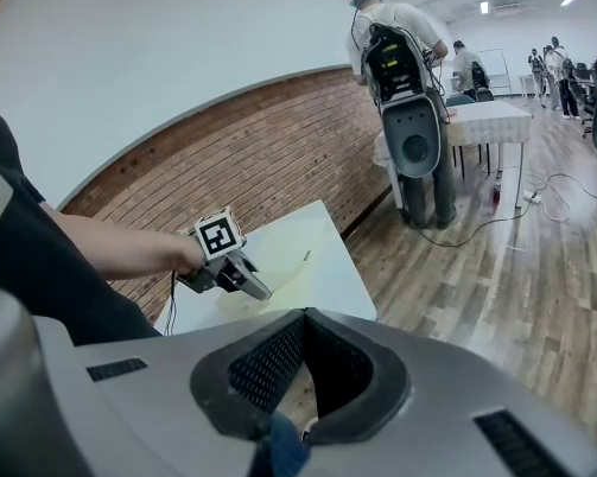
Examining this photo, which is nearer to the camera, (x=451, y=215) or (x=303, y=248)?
(x=303, y=248)

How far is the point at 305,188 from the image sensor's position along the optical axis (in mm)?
1319

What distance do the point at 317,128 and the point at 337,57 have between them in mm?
654

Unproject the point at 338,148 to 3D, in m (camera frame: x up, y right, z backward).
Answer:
(0.767, 0.345, -1.399)

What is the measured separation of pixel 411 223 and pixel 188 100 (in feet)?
6.028

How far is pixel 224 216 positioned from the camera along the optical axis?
0.310m

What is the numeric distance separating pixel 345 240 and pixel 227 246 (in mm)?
1467

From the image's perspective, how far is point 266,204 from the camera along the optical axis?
3.897ft

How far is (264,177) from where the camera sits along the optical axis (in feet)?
3.707

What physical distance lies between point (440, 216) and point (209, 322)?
5.173ft

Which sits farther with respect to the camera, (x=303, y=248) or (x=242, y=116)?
(x=242, y=116)

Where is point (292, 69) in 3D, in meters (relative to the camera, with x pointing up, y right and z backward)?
(1.095, -0.051, -0.879)

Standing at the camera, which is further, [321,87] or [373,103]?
[373,103]

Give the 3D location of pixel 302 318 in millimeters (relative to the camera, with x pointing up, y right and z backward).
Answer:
(-47, 2, -103)

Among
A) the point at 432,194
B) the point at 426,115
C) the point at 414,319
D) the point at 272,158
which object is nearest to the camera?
the point at 426,115

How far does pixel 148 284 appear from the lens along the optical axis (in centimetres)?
89.6

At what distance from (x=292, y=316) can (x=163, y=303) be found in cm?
125.9

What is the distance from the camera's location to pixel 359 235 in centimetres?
163.1

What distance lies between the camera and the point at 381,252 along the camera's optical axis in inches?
53.55

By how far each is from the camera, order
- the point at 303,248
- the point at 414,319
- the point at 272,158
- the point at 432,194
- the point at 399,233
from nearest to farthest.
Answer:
the point at 303,248 → the point at 414,319 → the point at 272,158 → the point at 399,233 → the point at 432,194

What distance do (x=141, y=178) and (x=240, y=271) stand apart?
0.920 m

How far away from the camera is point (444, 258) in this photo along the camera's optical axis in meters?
1.040

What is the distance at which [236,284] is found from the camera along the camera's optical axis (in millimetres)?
339
